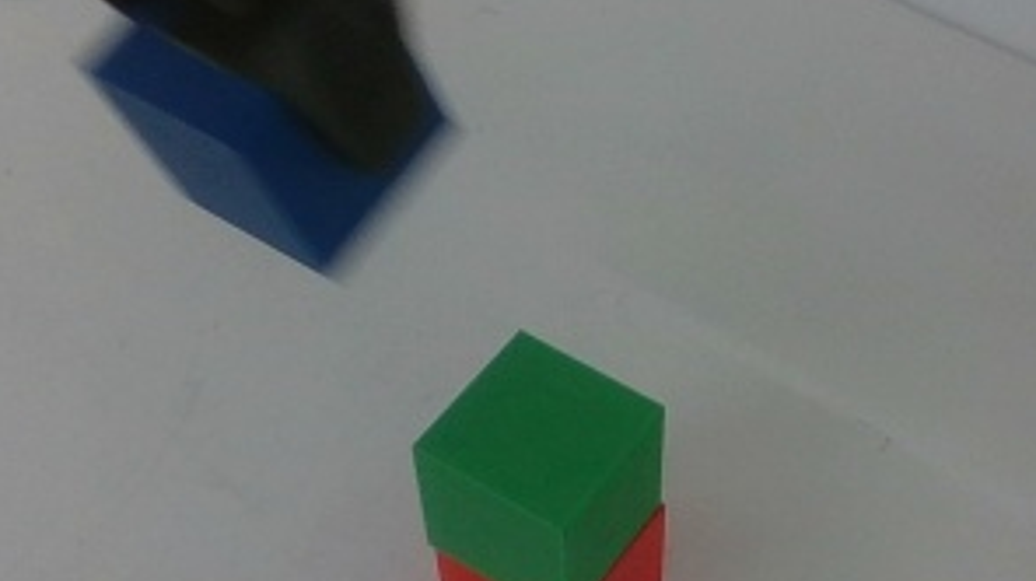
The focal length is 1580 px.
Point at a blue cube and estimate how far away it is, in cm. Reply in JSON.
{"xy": [257, 169], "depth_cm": 32.2}
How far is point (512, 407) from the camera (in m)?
0.433
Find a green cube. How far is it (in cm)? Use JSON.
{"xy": [544, 446], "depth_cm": 42.6}
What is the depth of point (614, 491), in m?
0.428
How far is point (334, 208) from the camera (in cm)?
33.8
